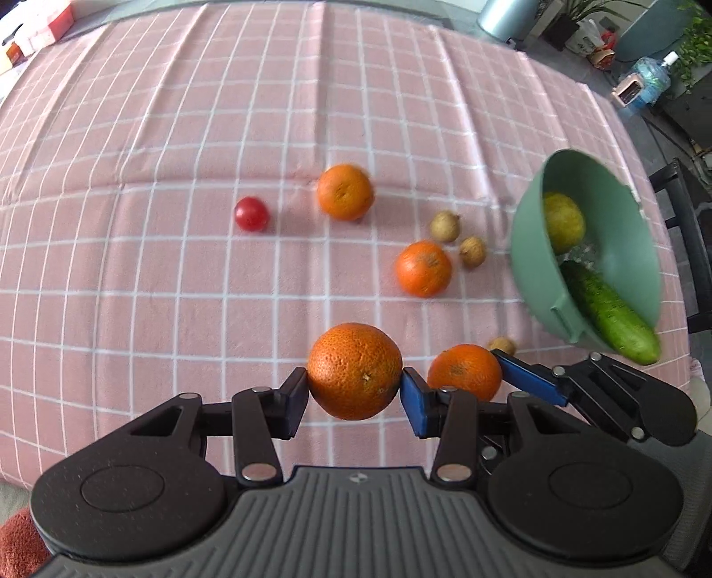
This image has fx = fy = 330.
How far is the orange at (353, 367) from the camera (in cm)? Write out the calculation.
Physical size ≈ 4.3 cm
Endpoints: (343, 419), (362, 324)
Size in pixels = √((362 − 343)² + (419 − 324)²) = 97 px
Depth = focal length × physical size ÷ size in pixels = 330 × 4.3 ÷ 97 = 14.6 cm
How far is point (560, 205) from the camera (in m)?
0.25
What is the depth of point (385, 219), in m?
0.28
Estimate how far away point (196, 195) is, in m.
0.25
